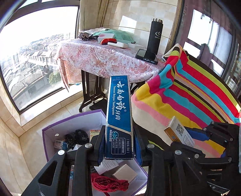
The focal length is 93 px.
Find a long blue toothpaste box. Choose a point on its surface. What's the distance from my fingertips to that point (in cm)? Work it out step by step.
Where the fingertips would meet: pixel (119, 127), depth ≈ 13.1 cm
Long blue toothpaste box: pixel (119, 114), depth ≈ 10.3 cm
Ahead = object depth − fingertip depth = 10.3 − 13.1 = -2.8 cm
Right of the fingertips ≈ 0.0 cm
Down from the fingertips ≈ -2.2 cm
Total distance = √(ahead² + right² + down²) = √((-2.8)² + 0.0² + (-2.2)²) = 3.6 cm
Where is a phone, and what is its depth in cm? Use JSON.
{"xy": [147, 56], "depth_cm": 29.2}
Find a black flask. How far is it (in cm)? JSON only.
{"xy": [155, 37], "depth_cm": 37.0}
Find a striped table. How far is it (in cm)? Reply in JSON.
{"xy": [188, 96], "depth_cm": 30.3}
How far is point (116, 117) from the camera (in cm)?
10.2
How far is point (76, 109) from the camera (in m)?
1.00
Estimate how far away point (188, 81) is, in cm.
45.8
